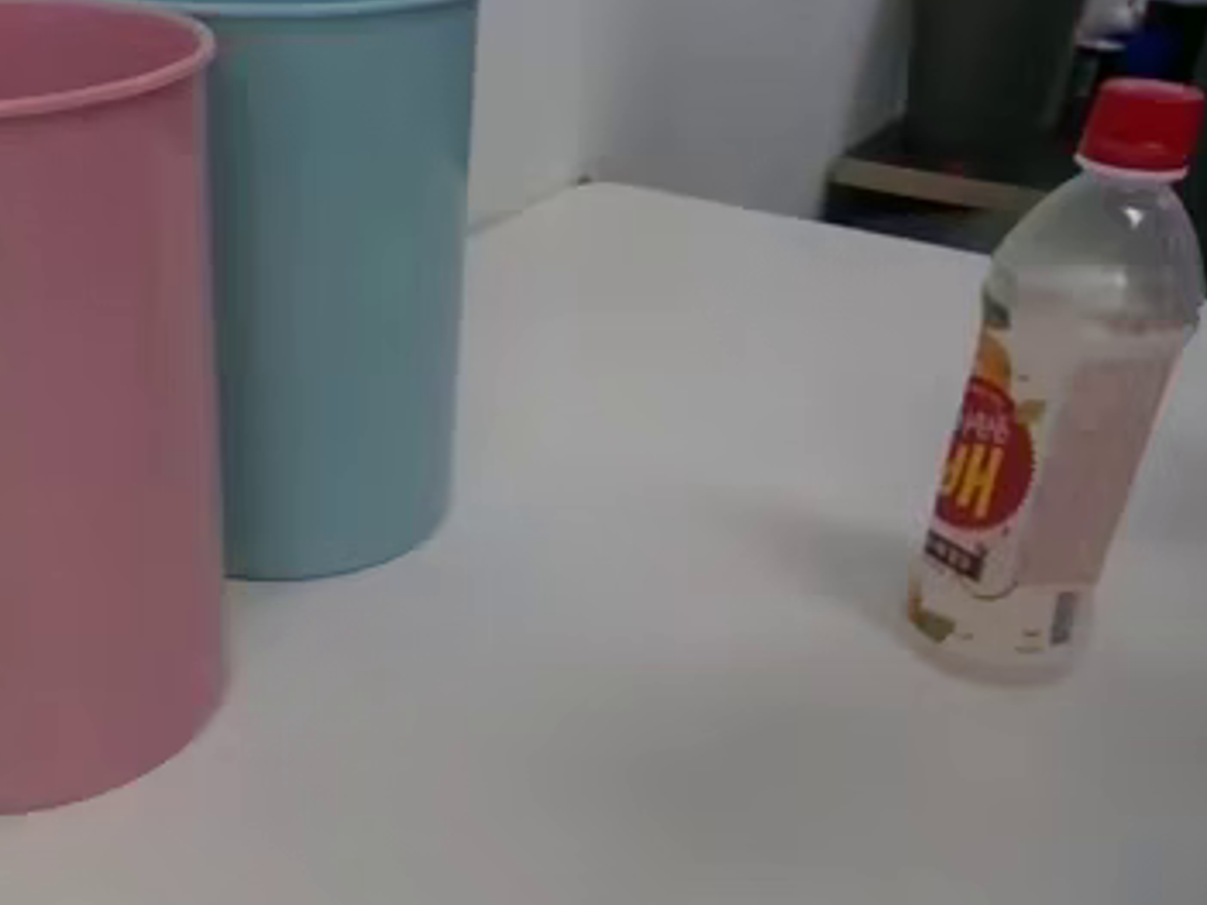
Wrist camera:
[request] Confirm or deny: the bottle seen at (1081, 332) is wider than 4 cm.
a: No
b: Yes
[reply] b
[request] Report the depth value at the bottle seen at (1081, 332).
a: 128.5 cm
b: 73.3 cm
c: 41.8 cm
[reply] c
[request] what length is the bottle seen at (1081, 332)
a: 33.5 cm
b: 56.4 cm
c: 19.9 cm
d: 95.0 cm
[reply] c
